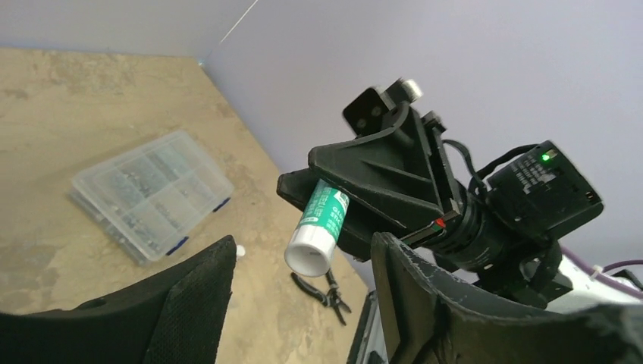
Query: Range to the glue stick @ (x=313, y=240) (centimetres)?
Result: 12.8 cm
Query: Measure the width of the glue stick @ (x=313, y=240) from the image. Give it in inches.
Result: 0.7 in
